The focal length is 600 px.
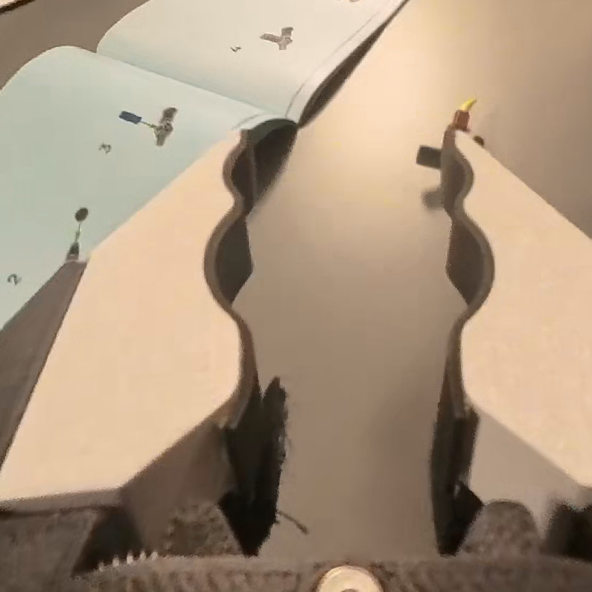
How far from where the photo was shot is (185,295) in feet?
0.295

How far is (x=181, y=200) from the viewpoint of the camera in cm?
10.8

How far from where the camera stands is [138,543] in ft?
0.236

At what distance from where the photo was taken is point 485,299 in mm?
87

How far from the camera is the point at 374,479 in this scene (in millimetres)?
165

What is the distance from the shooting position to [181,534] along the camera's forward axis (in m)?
0.064
